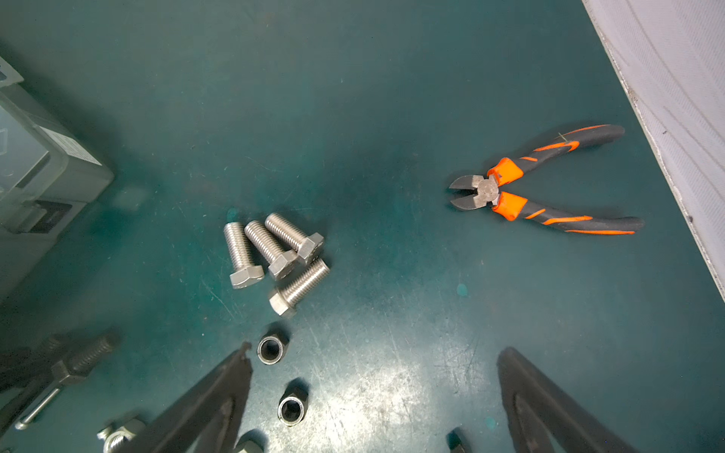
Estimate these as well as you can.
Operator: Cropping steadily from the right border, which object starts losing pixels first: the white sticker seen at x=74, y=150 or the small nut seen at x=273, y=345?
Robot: The small nut.
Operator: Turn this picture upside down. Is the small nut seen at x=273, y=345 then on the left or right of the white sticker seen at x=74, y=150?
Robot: Left.
